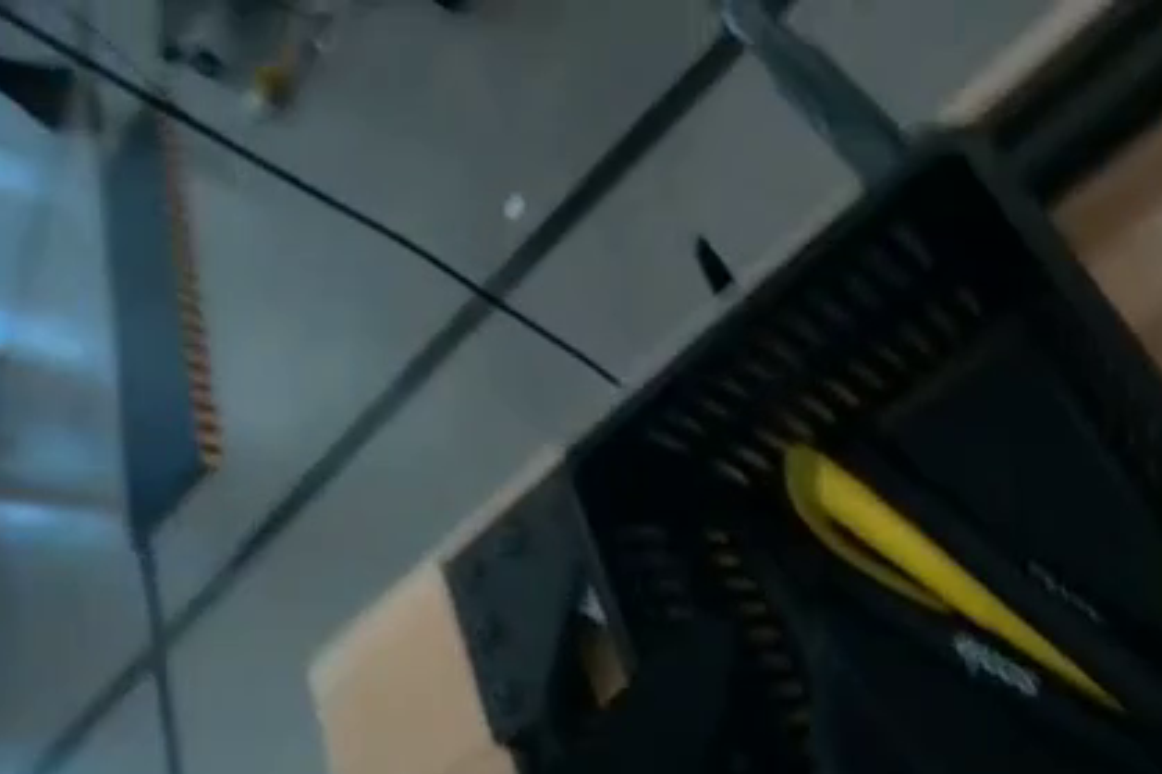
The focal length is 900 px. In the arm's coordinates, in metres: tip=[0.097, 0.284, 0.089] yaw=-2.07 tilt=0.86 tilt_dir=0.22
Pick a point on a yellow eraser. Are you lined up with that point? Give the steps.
Yellow eraser: at (933, 578)
Going straight down, the gripper lands at: (1027, 693)
Offset right in the image ≈ -0.017 m
Offset up in the image ≈ 0.024 m
Image right, in the arm's axes = (cos(yaw), sin(yaw)) = (cos(-2.07), sin(-2.07)) = (-0.479, -0.878)
Image up, in the arm's axes = (-sin(yaw), cos(yaw)) = (0.878, -0.479)
Move = offset right × image right + offset up × image up = -0.017 × (-0.479, -0.878) + 0.024 × (0.878, -0.479) = (0.029, 0.003) m
New position = tip + move = (0.097, 0.284) + (0.029, 0.003) = (0.126, 0.287) m
Distance to move = √(0.029² + 0.003²) = 0.029 m
Lined up (within 0.02 m)? 0.029 ≥ 0.02, so no
